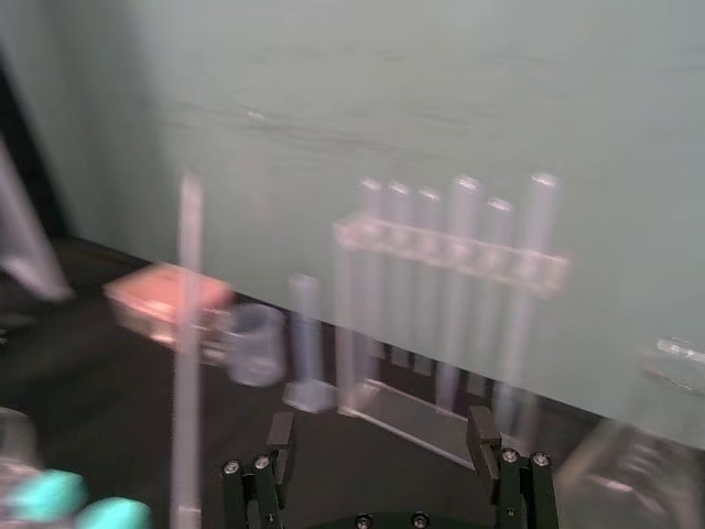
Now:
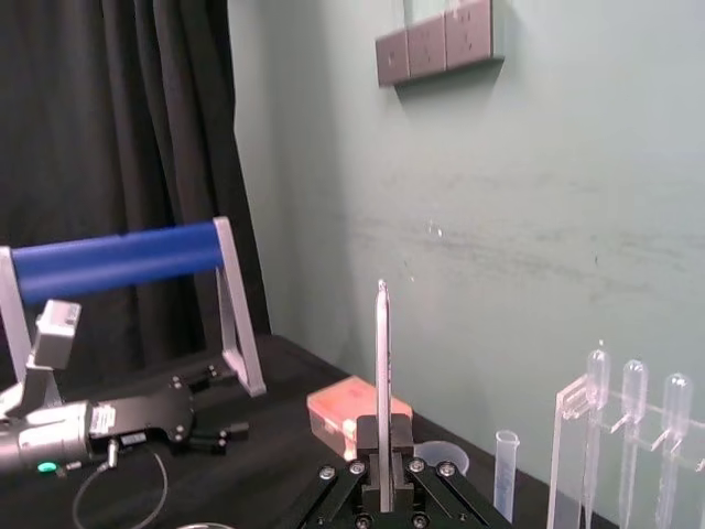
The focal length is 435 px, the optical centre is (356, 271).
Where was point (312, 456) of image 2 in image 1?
[119, 347]
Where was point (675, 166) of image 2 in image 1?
[461, 36]
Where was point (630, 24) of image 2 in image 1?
out of view
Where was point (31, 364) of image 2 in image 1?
out of view
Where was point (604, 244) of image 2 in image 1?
[406, 116]
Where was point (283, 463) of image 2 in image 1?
[88, 358]
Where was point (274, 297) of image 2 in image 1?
[82, 205]
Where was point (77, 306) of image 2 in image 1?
out of view
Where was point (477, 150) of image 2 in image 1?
[286, 18]
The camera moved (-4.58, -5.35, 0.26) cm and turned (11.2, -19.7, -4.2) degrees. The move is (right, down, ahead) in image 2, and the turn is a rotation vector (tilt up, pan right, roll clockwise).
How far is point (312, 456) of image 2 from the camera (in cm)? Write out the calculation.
In image 1: (119, 347)
Lens distortion: small
With the camera's turn undone = (119, 347) rotated by (-11.2, 19.7, 4.2) degrees = (274, 413)
Disparity in y = 413 − 456 = -43 px
Pixels from centre = 413 − 271 = 142 px
Depth = (focal length × move down − pixels from centre × move ahead) ÷ disparity = (435 × (-5.35) − 142 × 0.26) ÷ (-43) = (-2327.25 − 36.92) ÷ (-43) = -2364.17 ÷ (-43) = 55.0 cm
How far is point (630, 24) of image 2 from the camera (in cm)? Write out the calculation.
In image 1: out of view, so can't triangulate
Depth by eye ≈ 53.5 cm
